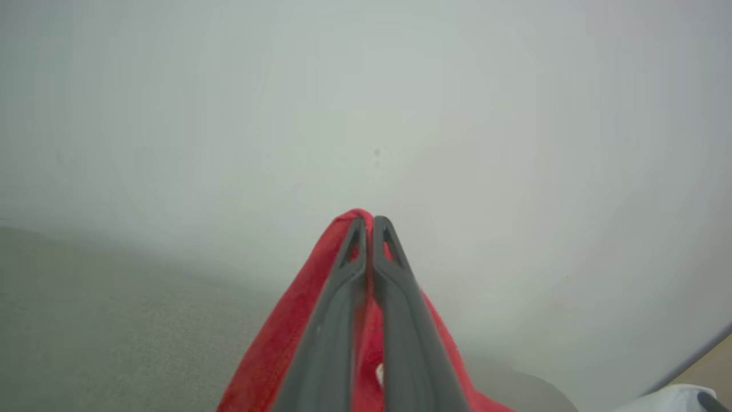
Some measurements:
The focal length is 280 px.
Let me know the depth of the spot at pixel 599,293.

692mm

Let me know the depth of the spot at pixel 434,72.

423mm

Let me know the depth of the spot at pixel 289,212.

470mm

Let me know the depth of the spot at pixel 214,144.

407mm

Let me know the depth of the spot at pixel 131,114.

371mm

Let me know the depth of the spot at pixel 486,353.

708mm

